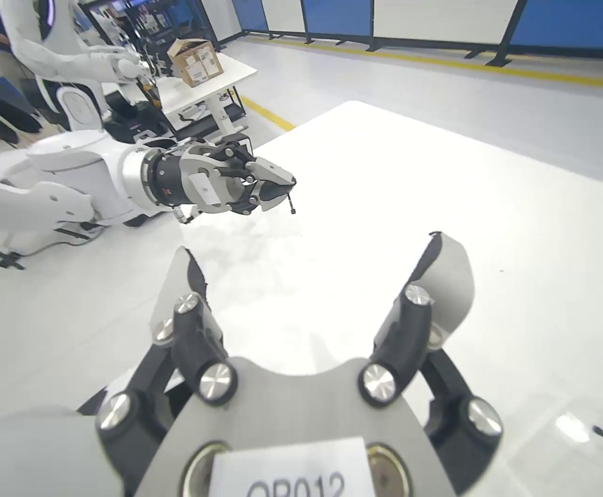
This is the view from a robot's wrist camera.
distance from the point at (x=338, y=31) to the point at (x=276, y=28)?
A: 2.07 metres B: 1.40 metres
B: 1.40 metres
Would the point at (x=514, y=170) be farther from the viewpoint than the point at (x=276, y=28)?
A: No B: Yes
A: No
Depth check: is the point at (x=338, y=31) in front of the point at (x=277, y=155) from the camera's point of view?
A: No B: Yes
A: No
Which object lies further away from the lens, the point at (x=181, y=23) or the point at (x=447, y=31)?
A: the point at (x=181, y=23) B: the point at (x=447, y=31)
A: the point at (x=181, y=23)
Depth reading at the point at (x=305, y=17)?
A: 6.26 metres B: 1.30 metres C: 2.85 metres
C: 2.85 metres
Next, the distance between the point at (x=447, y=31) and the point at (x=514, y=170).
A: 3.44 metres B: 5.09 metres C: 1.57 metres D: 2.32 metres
D: 2.32 metres
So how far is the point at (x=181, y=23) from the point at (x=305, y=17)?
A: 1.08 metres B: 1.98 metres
B: 1.98 metres
